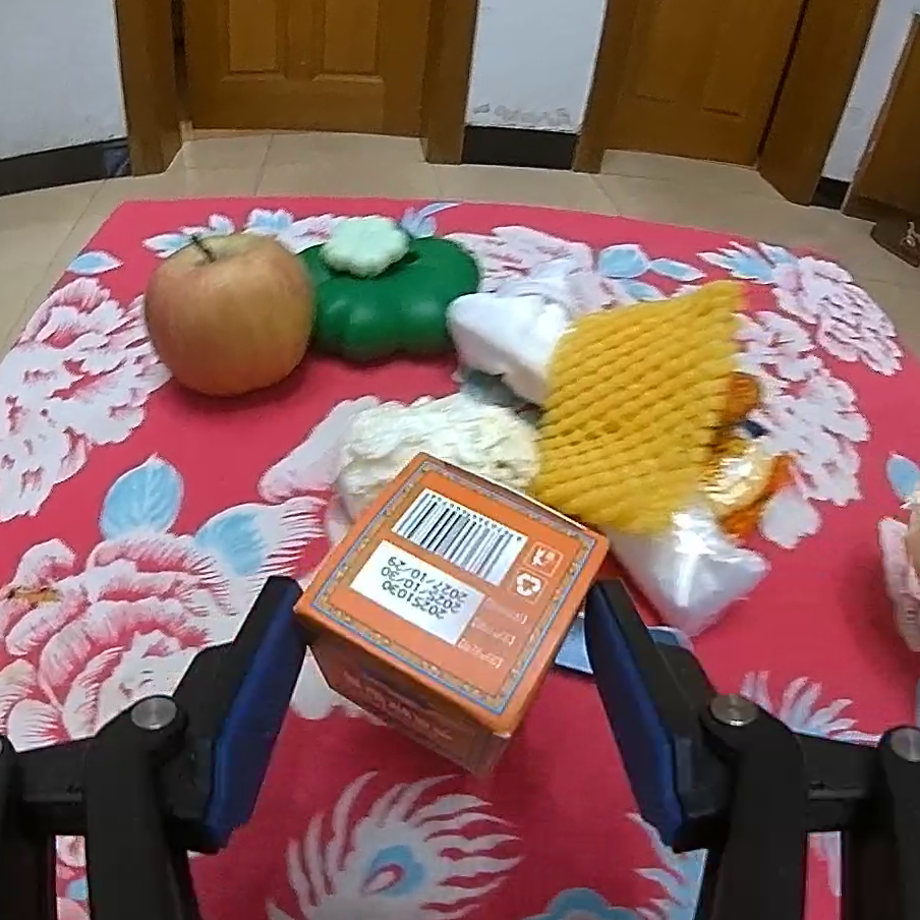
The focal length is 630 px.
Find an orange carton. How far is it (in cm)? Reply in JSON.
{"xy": [440, 613], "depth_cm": 10.4}
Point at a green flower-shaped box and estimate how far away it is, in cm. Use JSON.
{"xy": [384, 314], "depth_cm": 26.7}
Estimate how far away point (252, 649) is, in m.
0.092
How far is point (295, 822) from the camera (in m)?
0.144
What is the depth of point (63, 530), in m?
0.198
